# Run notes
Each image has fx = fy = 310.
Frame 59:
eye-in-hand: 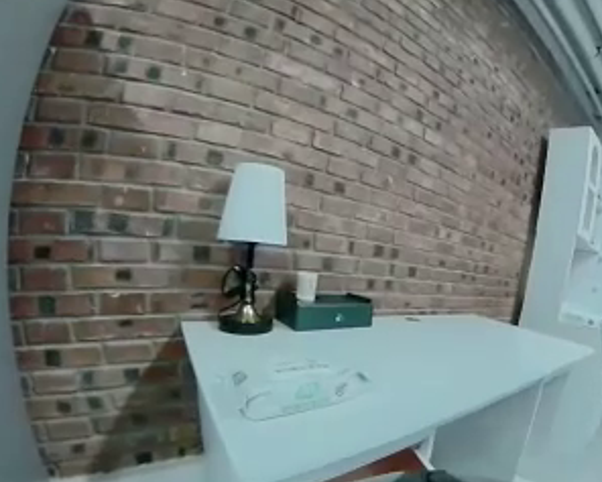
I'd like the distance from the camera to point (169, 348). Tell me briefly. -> It's about 810mm away.
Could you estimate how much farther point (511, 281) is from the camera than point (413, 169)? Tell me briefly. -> Around 411mm deeper.
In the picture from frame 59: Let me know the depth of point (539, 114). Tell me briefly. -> Estimated at 1606mm.
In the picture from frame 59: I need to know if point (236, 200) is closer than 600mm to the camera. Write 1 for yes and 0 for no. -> 0
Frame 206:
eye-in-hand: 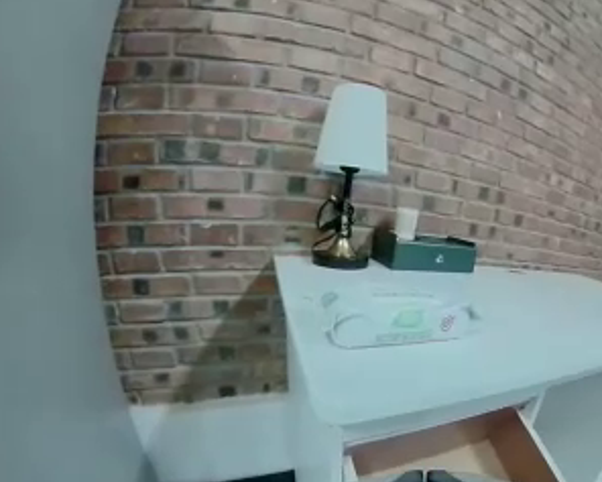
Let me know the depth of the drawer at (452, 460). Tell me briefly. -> Somewhere near 367mm.
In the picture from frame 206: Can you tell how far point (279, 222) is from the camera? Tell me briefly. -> Roughly 808mm.
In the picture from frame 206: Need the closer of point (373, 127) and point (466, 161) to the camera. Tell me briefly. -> It's point (373, 127).
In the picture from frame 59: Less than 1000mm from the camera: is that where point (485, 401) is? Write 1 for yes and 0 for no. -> 1
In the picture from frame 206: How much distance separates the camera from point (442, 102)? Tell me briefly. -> Approximately 821mm.
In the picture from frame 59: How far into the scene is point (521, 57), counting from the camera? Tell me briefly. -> 1483mm or so.
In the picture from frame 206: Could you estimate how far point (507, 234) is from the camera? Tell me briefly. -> About 919mm.
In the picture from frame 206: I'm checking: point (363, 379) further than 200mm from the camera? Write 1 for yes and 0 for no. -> 1
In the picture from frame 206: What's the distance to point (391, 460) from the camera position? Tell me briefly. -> Maybe 359mm.
